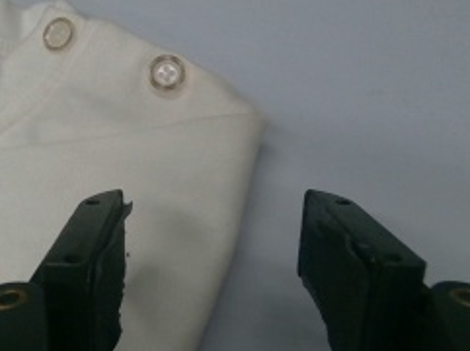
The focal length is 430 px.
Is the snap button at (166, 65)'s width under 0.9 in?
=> Yes.
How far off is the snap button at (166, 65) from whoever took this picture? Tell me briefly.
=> The depth is 5.5 in.
